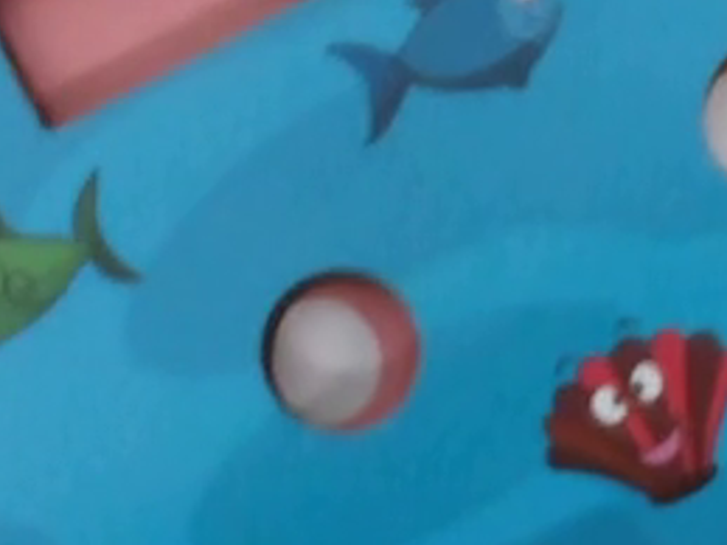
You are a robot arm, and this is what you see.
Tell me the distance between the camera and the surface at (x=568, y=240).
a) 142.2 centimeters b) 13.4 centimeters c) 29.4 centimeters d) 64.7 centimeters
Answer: b)
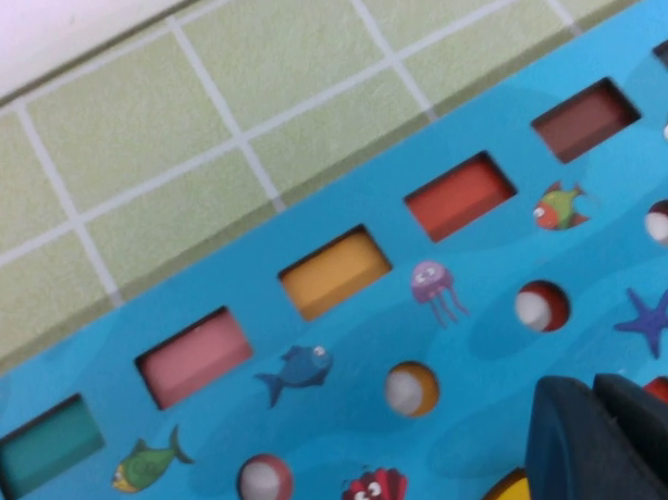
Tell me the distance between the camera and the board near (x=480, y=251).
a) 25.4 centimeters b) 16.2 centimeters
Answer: b)
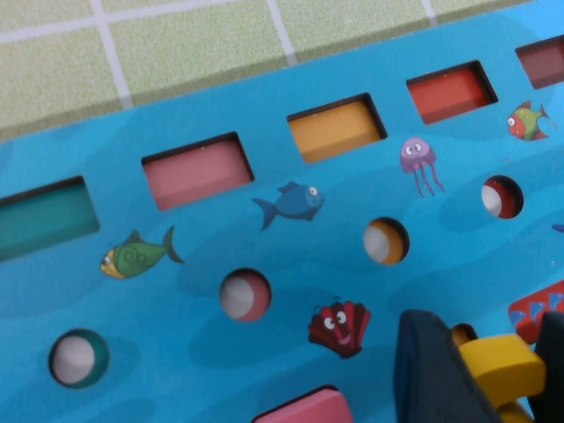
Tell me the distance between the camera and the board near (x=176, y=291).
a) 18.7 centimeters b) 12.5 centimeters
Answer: b)
